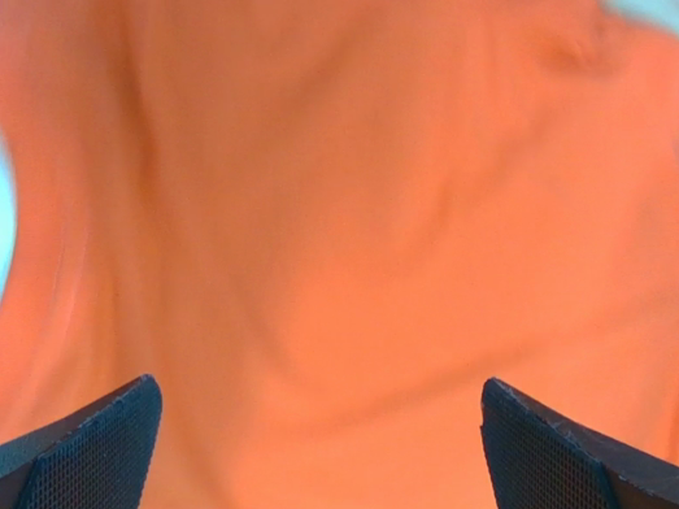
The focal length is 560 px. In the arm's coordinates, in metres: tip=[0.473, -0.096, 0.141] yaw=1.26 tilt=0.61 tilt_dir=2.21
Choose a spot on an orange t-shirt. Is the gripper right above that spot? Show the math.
Orange t-shirt: pixel (384, 260)
Spot straight below the gripper: (214, 251)
Gap right in the picture ≈ 0.093 m
Gap up in the picture ≈ -0.013 m
Picture right, in the arm's axes = (cos(yaw), sin(yaw)) = (cos(1.26), sin(1.26)) = (0.306, 0.952)
Picture up, in the arm's axes = (-sin(yaw), cos(yaw)) = (-0.952, 0.306)
Move = gap right × picture right + gap up × picture up = 0.093 × (0.306, 0.952) + (-0.013) × (-0.952, 0.306) = (0.041, 0.085) m
Target = tip + move = (0.473, -0.096) + (0.041, 0.085) = (0.514, -0.011) m
Length of the move = √(0.041² + 0.085²) = 0.094 m
Lined up (within 0.02 m)? 0.094 ≥ 0.02, so no
